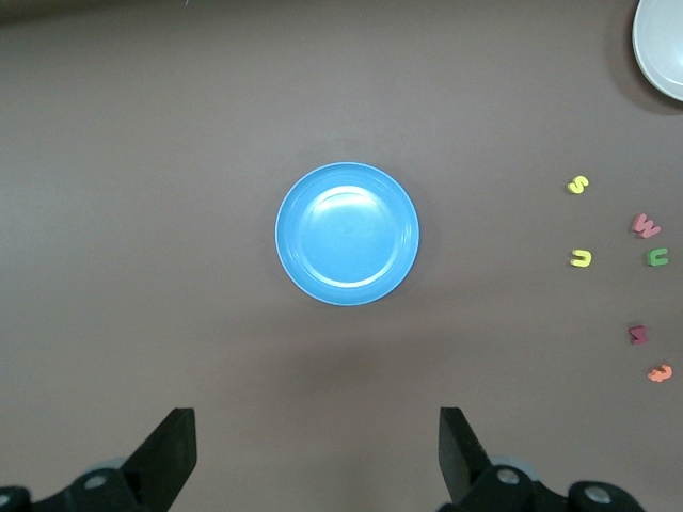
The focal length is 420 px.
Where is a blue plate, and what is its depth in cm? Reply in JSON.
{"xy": [347, 229], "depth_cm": 58.4}
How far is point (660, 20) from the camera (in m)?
0.541
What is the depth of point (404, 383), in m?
0.612
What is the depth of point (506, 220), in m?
0.583
